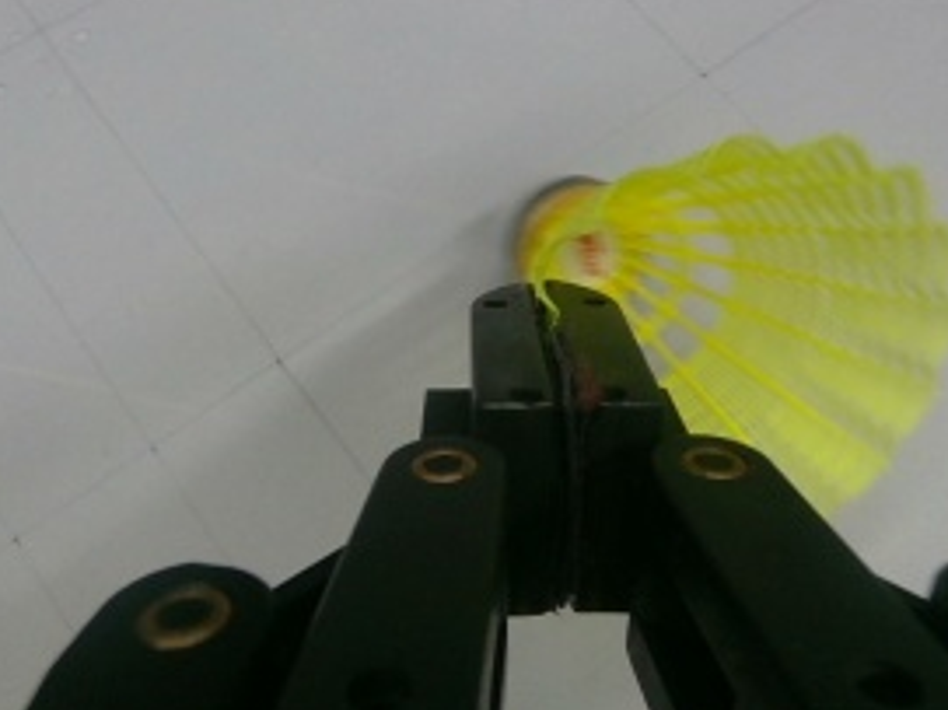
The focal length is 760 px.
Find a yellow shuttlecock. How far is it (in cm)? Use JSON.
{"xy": [767, 250], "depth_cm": 16.9}
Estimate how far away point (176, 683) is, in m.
0.055
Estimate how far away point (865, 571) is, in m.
0.064
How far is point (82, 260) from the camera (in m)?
0.162
